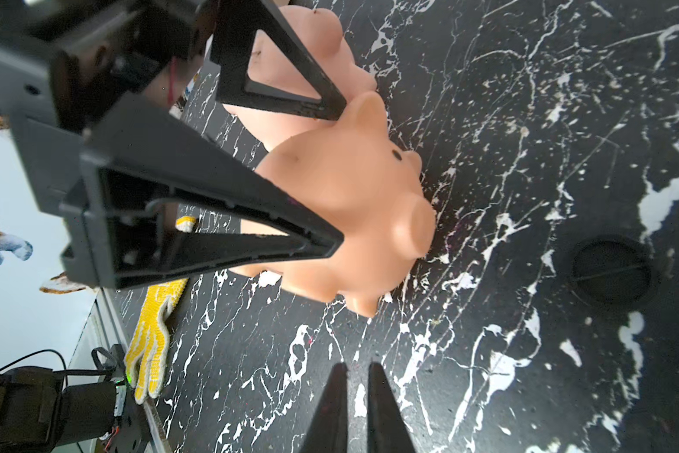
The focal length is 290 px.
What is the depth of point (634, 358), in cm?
13.1
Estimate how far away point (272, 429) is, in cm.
24.2
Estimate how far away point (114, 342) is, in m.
0.494
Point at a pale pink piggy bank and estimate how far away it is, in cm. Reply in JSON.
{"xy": [339, 167], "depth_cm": 13.6}
